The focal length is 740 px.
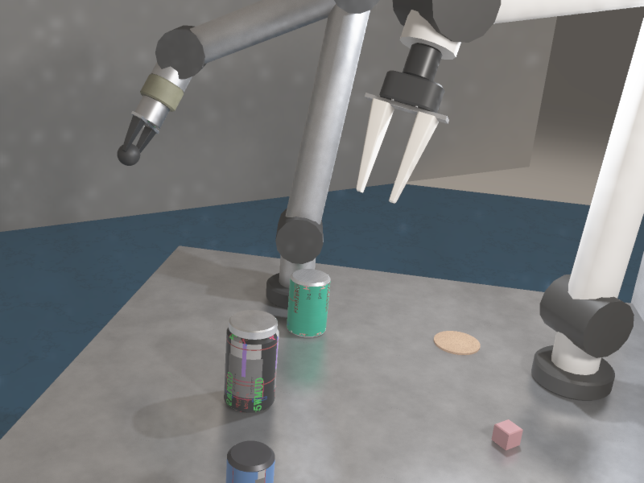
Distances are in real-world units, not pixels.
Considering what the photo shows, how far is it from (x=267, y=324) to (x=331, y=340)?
28.8 cm

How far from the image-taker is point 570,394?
1.22 m

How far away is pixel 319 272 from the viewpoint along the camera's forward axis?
1365mm

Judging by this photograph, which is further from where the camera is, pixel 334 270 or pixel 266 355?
pixel 334 270

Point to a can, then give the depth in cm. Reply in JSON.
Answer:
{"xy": [308, 303], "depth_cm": 132.5}

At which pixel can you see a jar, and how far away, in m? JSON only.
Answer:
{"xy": [251, 361], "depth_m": 1.077}

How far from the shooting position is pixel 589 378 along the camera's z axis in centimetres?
122.6

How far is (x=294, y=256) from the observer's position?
56.12 inches

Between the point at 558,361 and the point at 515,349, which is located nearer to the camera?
the point at 558,361

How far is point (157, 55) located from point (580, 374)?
94.5 centimetres

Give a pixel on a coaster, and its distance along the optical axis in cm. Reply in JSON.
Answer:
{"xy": [456, 343], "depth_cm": 137.3}

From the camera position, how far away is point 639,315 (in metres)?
1.57

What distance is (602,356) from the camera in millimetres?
1210

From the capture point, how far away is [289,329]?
136.3 cm

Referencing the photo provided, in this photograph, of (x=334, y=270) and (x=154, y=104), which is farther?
(x=334, y=270)

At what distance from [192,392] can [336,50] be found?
63.7 centimetres

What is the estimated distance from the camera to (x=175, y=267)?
5.273 ft

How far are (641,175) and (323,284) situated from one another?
55.4 cm

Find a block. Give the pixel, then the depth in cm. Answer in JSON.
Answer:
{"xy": [506, 435], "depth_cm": 107.1}

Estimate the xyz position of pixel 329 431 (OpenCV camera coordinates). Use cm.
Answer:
(1.1, 28.1, 108.7)

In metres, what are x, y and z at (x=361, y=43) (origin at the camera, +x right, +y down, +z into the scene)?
(0.070, -0.355, 1.321)
